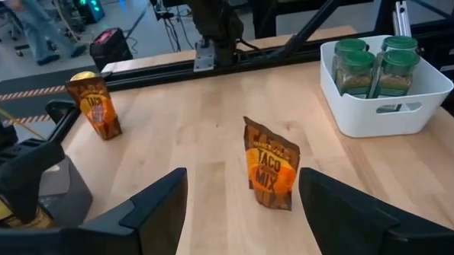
Query: How far are the fingers' ends from the brown-orange packet in mm?
Result: 197 millimetres
